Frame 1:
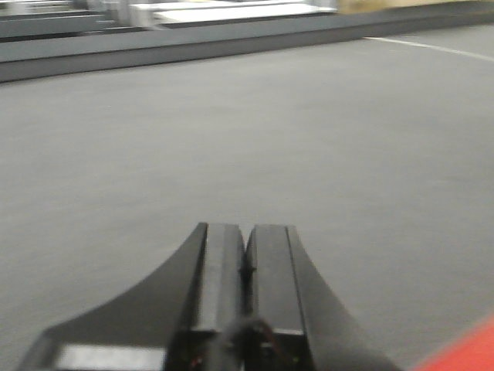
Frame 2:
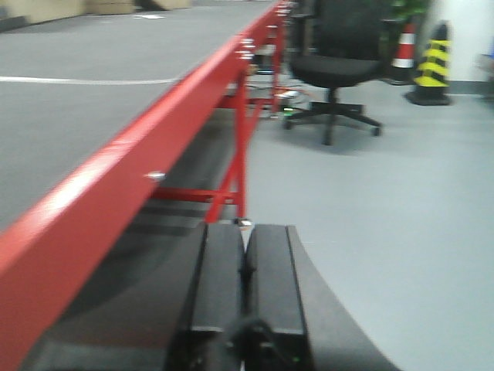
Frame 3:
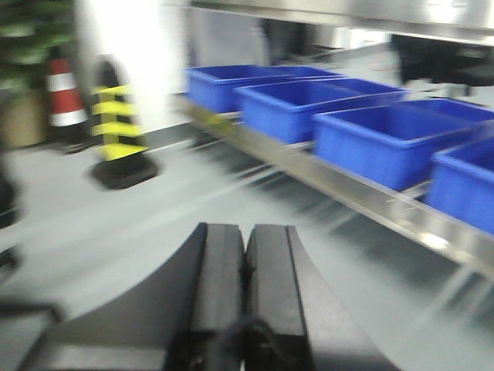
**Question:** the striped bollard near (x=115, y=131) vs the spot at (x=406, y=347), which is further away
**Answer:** striped bollard near (x=115, y=131)

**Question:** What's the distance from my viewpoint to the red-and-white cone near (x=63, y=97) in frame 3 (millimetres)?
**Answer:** 2181

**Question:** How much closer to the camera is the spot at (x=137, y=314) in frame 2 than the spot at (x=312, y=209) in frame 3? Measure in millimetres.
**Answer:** 1690

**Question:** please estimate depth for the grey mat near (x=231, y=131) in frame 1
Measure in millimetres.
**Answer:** 566

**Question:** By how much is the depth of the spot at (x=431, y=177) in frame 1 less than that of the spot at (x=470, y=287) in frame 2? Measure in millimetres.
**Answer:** 847

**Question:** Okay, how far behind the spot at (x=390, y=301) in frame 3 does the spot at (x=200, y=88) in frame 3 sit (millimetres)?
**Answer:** 646

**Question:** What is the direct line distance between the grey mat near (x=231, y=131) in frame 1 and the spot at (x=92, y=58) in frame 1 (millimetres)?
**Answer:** 562

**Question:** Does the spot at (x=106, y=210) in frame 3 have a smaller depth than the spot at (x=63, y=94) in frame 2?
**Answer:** no

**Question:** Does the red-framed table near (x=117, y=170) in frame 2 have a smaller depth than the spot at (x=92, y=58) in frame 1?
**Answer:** yes

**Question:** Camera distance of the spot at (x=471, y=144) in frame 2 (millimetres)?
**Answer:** 2288

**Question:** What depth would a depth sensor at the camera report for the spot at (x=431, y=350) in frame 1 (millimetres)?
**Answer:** 253

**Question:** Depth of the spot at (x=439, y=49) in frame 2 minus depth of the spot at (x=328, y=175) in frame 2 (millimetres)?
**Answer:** 816

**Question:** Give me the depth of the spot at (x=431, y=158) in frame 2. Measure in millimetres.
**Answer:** 2146

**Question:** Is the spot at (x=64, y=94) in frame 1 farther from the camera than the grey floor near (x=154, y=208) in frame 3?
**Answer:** no

